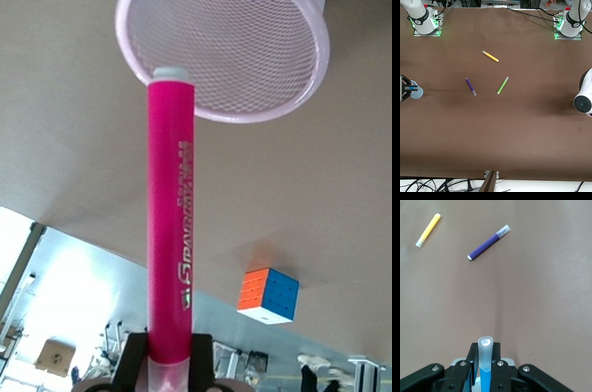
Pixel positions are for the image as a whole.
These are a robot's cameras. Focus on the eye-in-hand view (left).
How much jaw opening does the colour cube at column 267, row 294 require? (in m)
0.086 m
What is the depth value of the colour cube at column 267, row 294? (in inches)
24.6 in
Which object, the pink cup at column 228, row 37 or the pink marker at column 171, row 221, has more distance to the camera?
the pink cup
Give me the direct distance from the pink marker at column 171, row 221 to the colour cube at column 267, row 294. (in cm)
51.5 cm
